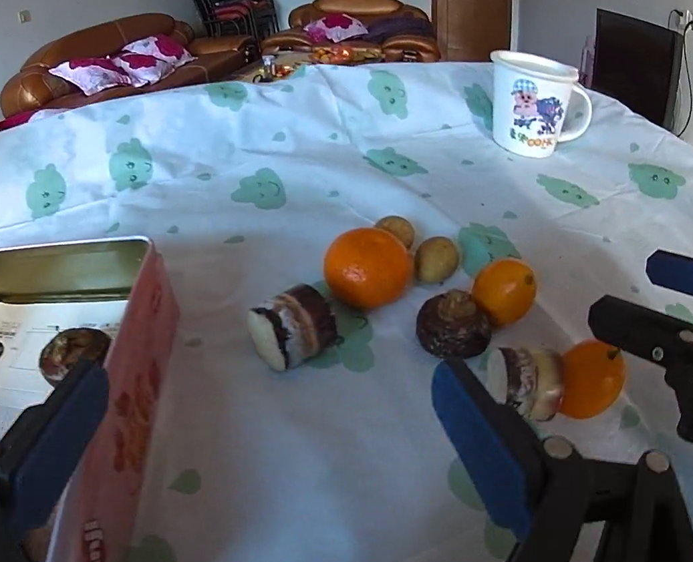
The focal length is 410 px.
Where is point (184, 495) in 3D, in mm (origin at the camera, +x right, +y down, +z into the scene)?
(-60, 88, 138)

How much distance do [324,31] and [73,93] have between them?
83.90 inches

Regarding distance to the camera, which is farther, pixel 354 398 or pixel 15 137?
pixel 15 137

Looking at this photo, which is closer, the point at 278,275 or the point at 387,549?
the point at 387,549

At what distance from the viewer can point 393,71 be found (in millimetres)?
425

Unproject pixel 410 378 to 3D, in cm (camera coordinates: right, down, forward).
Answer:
(3.1, 4.6, 18.9)

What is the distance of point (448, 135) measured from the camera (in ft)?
1.38

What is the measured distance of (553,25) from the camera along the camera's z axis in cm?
276.6

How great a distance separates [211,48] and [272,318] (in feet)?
11.59

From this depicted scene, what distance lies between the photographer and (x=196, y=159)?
355mm

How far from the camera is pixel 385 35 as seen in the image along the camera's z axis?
3.05 m

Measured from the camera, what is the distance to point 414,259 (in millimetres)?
240

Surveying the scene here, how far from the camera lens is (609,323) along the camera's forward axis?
0.14 metres

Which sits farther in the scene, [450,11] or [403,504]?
[450,11]

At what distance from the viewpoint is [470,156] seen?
0.38 m

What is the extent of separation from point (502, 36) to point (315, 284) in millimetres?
4531

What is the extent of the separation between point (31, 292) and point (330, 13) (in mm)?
3978

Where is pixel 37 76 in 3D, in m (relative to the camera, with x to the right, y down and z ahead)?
(-1.782, -1.212, 1.674)

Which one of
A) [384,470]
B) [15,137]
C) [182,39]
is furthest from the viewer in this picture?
[182,39]

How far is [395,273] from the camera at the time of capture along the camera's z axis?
210mm

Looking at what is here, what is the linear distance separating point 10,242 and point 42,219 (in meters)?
0.04

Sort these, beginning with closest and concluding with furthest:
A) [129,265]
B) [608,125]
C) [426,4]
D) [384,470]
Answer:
[384,470] < [129,265] < [608,125] < [426,4]

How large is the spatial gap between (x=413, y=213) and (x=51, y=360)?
246 mm
